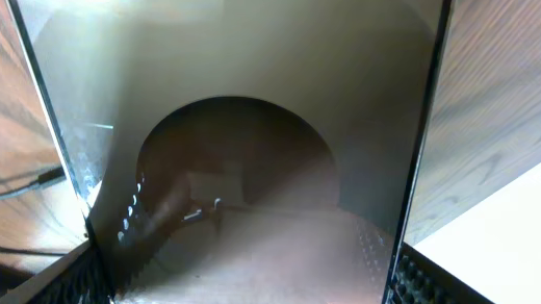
What's the depth to the spot at pixel (391, 97)?
Answer:
~7.7cm
From the spot at pixel (408, 5), how far is the spot at pixel (391, 97)?
Answer:
~1.9cm
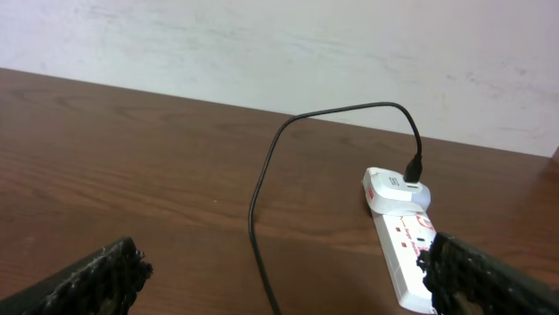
What's the depth to the spot at pixel (70, 227)?
Answer:
~29.5cm
From the spot at pixel (445, 275), how far is the spot at pixel (120, 208)?
Answer:
~33.6cm
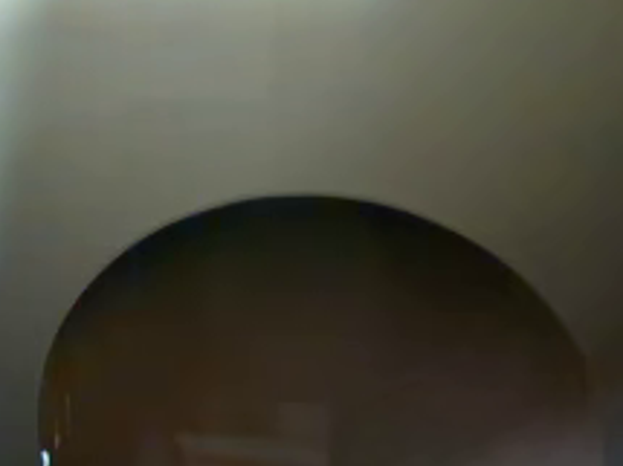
What's the depth to the spot at pixel (236, 140)?
Answer:
~7.3cm
From the spot at pixel (386, 441), how far is the spot at pixel (297, 334)?
Answer:
~1.3cm
